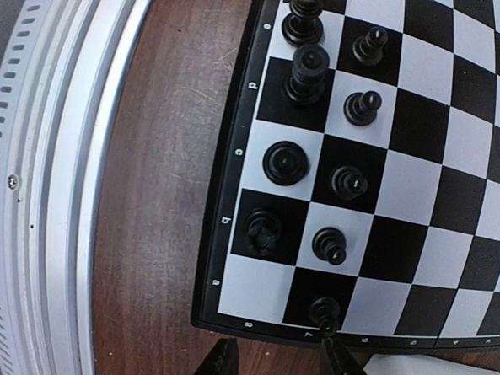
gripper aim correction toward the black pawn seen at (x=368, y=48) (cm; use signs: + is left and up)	[-4, +10]
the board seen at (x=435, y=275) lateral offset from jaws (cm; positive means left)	-8
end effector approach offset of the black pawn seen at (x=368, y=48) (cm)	7
